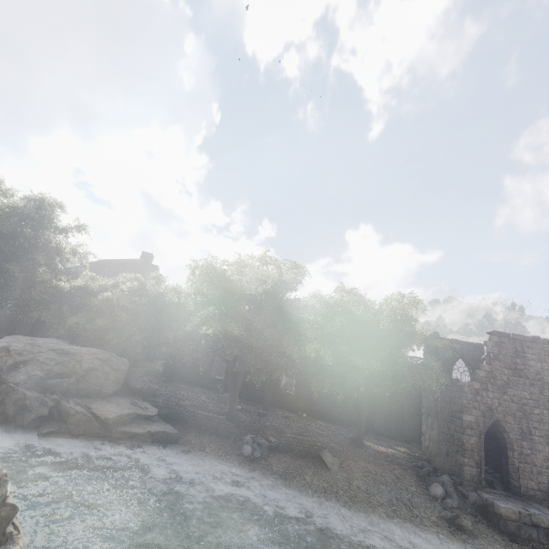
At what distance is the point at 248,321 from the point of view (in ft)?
61.1

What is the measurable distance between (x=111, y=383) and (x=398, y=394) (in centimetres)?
2867

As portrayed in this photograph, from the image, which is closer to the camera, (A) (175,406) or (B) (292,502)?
(B) (292,502)

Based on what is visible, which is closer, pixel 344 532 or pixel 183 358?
pixel 344 532

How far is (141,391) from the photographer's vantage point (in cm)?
1831

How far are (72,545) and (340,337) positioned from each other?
56.7ft

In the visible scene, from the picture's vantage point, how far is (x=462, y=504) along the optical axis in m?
15.4

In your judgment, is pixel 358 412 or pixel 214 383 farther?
pixel 214 383

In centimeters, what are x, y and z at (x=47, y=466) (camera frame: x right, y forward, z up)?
(-898, 1086, -758)

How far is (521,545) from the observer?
13.4m

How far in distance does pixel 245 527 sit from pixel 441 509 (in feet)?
36.7

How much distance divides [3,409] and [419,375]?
22.6 meters

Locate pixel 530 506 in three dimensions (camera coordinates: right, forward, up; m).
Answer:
(14.13, 15.15, -12.81)

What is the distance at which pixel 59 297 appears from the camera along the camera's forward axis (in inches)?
800

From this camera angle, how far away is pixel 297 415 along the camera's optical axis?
27.0 meters

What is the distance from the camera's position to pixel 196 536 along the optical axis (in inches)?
380

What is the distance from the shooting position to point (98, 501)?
392 inches

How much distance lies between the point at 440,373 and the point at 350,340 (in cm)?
650

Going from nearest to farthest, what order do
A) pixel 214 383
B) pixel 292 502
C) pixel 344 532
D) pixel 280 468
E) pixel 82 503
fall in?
pixel 82 503 → pixel 344 532 → pixel 292 502 → pixel 280 468 → pixel 214 383

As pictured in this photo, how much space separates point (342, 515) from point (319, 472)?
2993 millimetres

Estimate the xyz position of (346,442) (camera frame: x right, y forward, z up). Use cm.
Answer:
(533, 2044, -1249)

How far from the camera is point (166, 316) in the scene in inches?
859

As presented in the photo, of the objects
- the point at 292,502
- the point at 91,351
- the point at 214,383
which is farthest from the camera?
the point at 214,383
